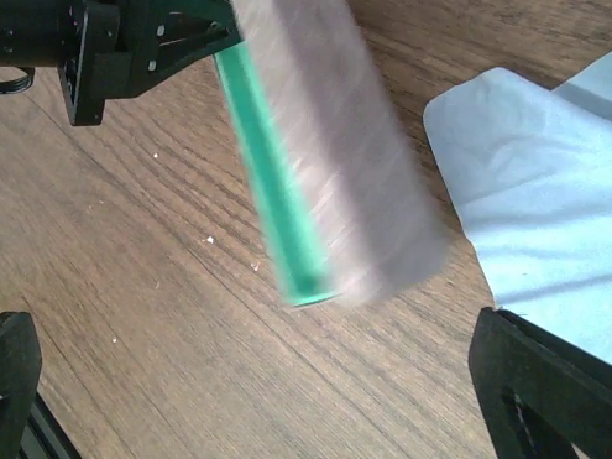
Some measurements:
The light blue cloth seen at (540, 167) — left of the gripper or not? no
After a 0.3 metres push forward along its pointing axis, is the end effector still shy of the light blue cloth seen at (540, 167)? no
